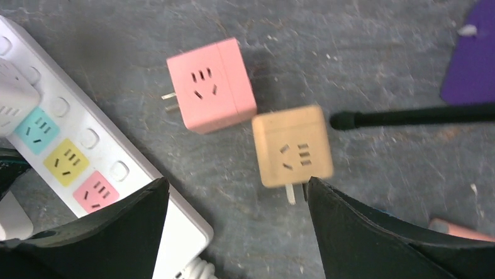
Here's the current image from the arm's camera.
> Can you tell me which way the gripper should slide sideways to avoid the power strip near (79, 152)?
Right
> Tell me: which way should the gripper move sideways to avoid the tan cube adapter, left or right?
Left
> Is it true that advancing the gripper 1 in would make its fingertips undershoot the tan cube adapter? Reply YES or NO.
YES
